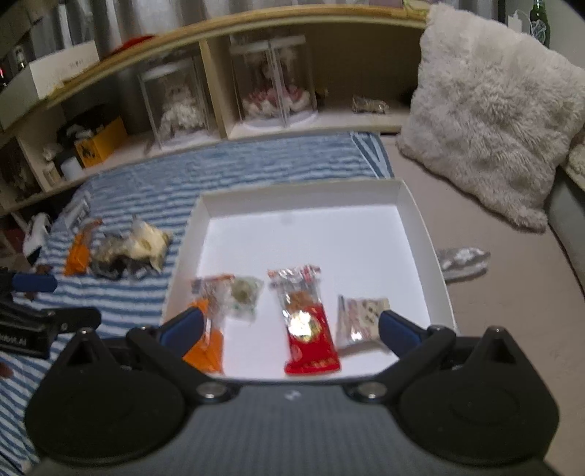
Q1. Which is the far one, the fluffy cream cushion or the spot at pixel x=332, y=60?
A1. spot at pixel x=332, y=60

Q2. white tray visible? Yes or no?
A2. Yes.

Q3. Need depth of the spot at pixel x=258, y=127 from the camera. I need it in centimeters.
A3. 60.3

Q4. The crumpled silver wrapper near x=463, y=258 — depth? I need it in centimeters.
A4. 34.0

